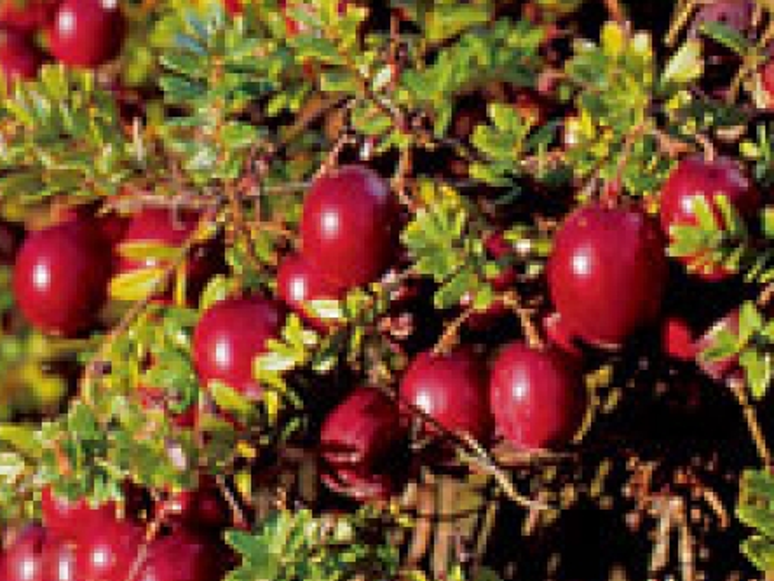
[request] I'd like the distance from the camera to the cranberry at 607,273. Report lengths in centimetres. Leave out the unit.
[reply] 26.0
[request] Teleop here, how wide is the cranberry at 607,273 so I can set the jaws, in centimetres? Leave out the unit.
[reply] 1.6
